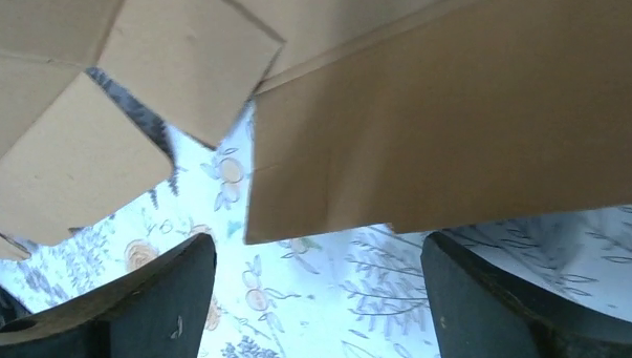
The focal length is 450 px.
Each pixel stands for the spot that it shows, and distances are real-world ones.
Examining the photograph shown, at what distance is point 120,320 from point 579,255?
0.12 m

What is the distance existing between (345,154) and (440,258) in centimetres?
4.3

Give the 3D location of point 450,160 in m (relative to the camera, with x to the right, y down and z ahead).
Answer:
(0.036, -0.005, 0.121)

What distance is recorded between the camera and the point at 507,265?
0.14m

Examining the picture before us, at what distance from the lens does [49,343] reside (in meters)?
0.06

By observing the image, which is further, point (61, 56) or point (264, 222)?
point (61, 56)

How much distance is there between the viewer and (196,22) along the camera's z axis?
0.16m

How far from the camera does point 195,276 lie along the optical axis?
0.12 metres

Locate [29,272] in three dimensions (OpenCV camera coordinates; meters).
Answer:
(-0.216, 0.071, 0.341)

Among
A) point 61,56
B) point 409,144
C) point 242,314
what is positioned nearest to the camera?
point 409,144

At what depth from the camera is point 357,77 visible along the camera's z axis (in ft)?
0.48

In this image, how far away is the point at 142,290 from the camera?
0.306 ft

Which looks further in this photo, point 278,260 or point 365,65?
point 278,260

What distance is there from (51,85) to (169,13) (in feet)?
0.24

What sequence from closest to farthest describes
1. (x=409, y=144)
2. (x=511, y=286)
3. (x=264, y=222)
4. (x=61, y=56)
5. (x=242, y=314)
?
(x=511, y=286), (x=409, y=144), (x=264, y=222), (x=61, y=56), (x=242, y=314)

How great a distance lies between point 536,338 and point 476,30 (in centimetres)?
8.4

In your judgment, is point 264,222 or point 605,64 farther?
point 264,222

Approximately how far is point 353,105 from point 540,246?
0.07 meters

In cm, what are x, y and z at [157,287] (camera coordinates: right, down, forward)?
(-3.4, 2.3, 9.7)

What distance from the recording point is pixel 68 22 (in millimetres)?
169

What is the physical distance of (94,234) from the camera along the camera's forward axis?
27.2cm

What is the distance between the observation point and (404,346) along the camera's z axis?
169mm

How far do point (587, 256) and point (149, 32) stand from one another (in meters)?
0.16
